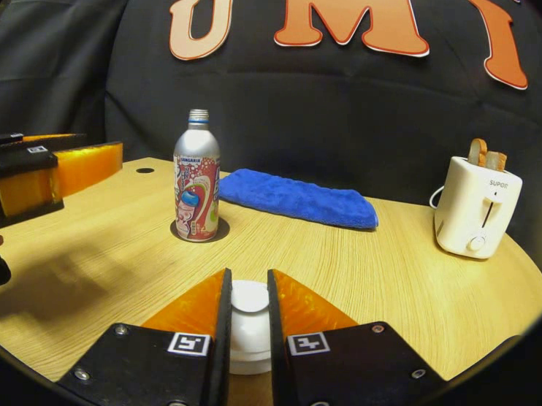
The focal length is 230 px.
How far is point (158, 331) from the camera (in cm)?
6.7
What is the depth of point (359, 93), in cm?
42.7
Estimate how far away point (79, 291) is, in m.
0.175
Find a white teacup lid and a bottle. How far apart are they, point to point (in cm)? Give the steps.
White teacup lid: at (250, 298), depth ~ 11.3 cm
Bottle: at (196, 185), depth ~ 27.6 cm
Offset across the image ~ 8.9 cm
Depth offset = 27.6 - 11.3 = 16.3 cm
Straight-line distance = sqrt(offset across the image**2 + depth offset**2) = sqrt(8.9**2 + 16.3**2) = 18.6 cm
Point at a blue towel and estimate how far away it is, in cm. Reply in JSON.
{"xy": [299, 199], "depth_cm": 43.9}
